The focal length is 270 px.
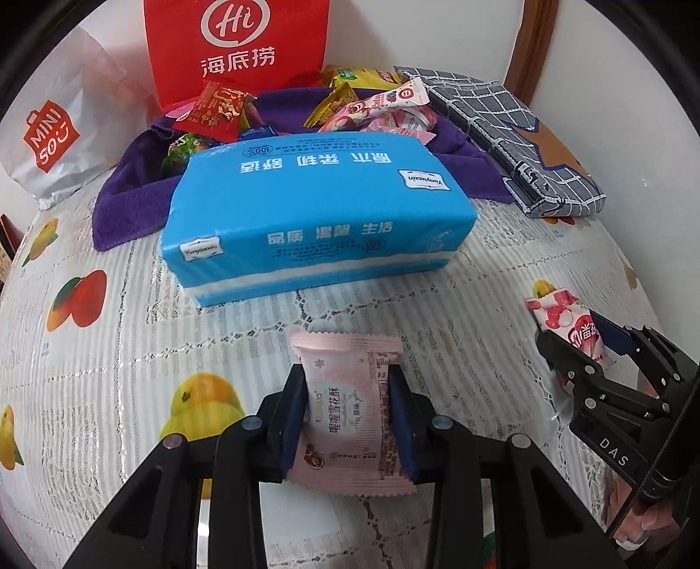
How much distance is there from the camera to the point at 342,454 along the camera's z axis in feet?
0.305

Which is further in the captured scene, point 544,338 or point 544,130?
point 544,130

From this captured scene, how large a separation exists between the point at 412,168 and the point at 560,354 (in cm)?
14.1

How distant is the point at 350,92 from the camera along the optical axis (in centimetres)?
22.1

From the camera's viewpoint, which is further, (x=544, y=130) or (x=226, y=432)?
(x=544, y=130)

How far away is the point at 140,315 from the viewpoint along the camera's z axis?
13.3cm

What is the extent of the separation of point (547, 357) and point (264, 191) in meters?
0.190

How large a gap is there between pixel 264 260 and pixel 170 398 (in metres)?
0.088

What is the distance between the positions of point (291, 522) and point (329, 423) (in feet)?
0.182

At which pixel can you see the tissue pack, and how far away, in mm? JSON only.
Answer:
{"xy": [315, 215], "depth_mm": 105}

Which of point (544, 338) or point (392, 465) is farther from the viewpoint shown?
point (544, 338)

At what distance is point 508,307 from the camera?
0.522ft

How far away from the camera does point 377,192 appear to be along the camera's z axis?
114 mm

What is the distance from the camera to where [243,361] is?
0.419ft

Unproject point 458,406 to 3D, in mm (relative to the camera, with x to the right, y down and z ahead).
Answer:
(59, 53, 123)

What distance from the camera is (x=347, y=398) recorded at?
0.100 m

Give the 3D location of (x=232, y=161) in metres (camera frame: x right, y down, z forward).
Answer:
(-0.058, -0.074, 0.117)

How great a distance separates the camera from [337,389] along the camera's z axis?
102mm
